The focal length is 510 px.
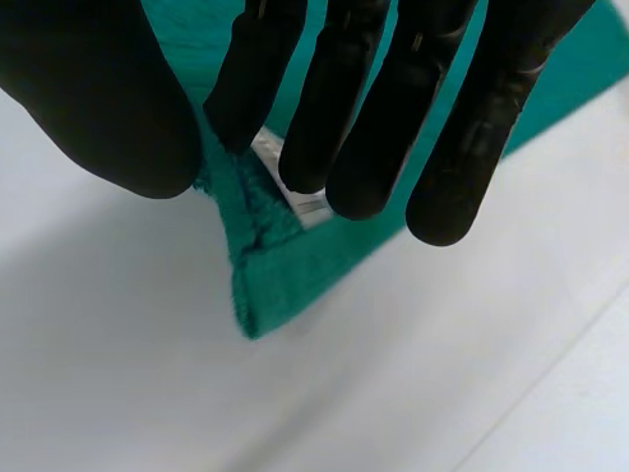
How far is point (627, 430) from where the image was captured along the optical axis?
0.924 feet

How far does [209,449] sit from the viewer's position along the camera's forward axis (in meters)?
0.202

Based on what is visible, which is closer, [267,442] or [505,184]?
[267,442]

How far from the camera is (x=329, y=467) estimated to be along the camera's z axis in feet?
0.713

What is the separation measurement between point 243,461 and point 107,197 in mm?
123

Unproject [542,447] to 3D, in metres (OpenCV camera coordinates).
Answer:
(0.114, 0.106, 0.258)

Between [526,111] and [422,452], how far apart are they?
0.201 m

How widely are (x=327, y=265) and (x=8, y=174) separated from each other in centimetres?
14.0

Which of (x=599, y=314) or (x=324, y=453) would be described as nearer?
(x=324, y=453)

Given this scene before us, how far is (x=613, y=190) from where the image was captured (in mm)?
322

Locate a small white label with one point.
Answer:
[311,211]

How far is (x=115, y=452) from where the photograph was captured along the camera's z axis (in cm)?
18.9

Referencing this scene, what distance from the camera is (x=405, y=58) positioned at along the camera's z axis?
12.8 centimetres

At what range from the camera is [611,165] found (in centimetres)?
32.7

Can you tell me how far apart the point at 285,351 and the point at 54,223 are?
0.110m

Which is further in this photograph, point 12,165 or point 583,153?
point 583,153

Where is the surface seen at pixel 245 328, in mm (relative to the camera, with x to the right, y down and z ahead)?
(-30, 40, 216)

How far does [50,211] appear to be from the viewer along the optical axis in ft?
0.653
